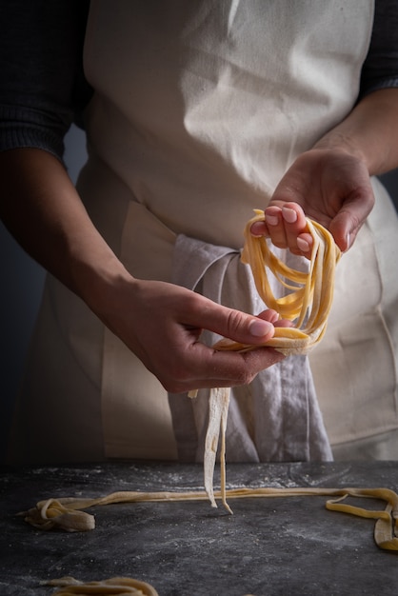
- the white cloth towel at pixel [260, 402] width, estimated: 15 centimeters.
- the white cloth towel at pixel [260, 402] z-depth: 139 centimeters.
